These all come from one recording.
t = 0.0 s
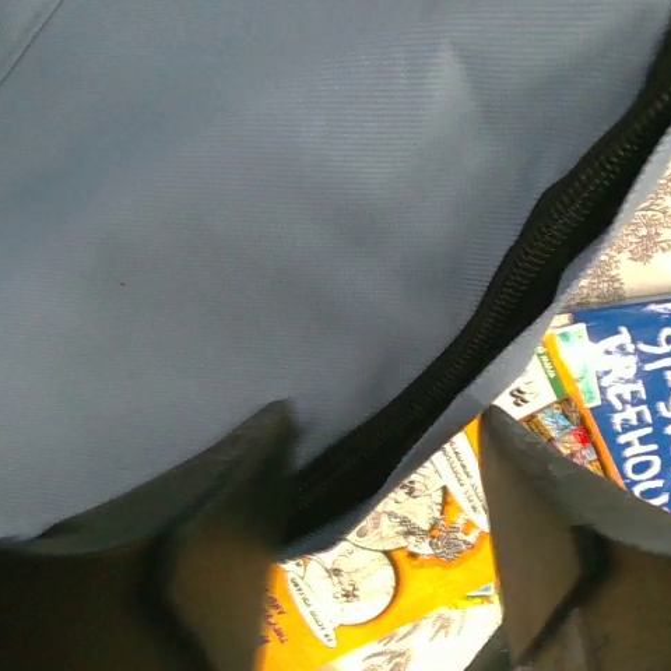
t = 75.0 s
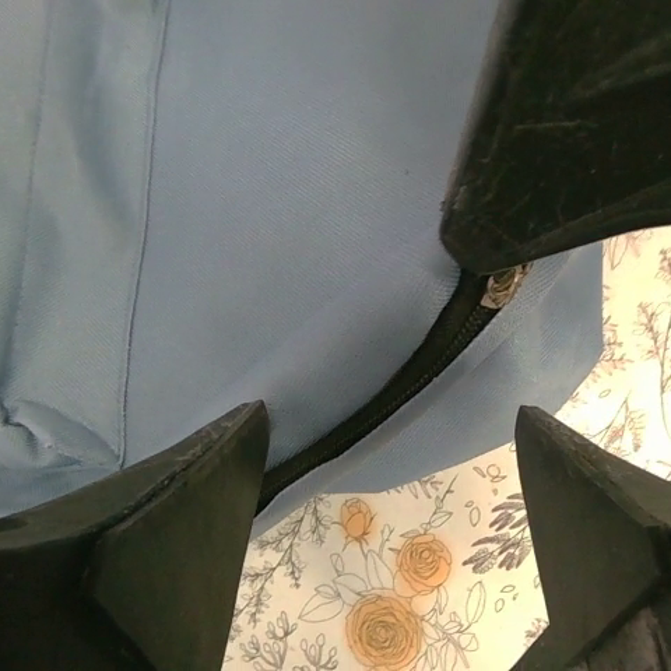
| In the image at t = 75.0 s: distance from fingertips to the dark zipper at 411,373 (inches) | 0.6 |
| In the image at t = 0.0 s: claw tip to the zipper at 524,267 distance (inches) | 2.0 |
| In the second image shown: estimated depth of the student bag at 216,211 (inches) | 8.5 |
